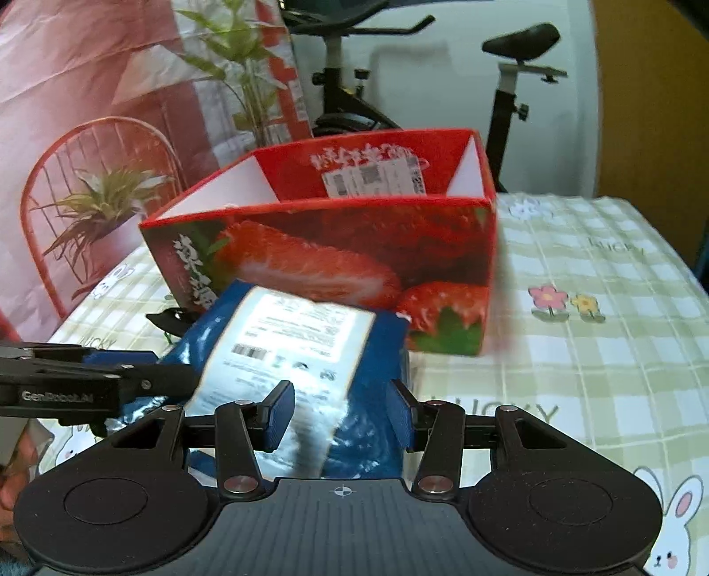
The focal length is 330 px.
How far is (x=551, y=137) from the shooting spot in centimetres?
90.4

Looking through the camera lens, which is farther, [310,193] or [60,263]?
[60,263]

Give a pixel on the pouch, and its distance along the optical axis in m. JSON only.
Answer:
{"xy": [301, 336], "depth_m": 0.199}

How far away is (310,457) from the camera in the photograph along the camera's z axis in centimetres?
15.7

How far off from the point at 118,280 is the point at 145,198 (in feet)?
0.839

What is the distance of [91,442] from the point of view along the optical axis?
0.788ft

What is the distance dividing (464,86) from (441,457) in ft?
4.329

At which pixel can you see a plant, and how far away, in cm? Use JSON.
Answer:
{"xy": [97, 199], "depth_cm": 53.7}

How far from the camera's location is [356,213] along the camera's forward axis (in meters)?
0.195

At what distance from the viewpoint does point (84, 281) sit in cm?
55.7

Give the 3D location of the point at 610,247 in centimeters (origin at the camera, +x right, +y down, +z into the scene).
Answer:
(34.0, -7.8, 30.7)

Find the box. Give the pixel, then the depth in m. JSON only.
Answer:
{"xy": [336, 247], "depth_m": 0.217}

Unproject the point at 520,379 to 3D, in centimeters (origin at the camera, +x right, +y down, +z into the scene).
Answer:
(13.3, 5.1, 21.4)

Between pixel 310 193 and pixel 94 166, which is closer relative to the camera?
pixel 310 193

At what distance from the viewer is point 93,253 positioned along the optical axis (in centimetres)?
56.3

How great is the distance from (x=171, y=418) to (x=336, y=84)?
1195 mm

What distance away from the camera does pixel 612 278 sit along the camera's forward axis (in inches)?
10.50

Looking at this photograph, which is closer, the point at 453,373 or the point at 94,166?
the point at 453,373

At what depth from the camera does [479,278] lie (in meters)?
0.196

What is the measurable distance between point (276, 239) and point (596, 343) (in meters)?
0.272
